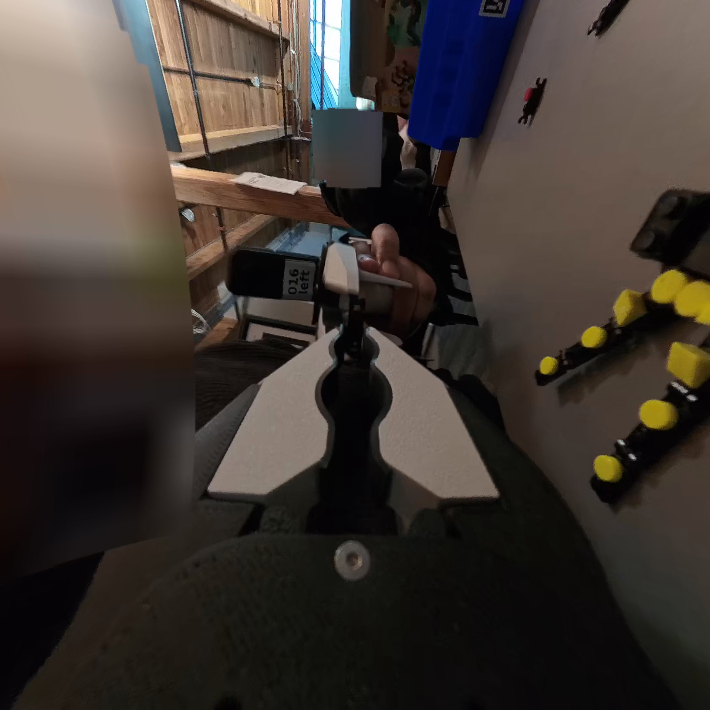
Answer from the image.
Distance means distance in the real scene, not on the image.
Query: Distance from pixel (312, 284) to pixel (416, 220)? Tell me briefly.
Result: 87.5 cm
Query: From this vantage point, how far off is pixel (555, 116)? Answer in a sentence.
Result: Its depth is about 19.7 cm.
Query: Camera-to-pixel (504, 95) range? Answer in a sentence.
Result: The depth is 33.3 cm.
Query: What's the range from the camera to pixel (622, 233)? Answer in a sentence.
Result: Its depth is about 11.8 cm.
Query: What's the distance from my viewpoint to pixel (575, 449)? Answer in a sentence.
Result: The depth is 12.1 cm.
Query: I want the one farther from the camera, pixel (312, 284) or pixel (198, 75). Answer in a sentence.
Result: That's pixel (198, 75).
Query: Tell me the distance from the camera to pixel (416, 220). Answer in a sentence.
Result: Pixel (416, 220) sits about 103.1 cm away.
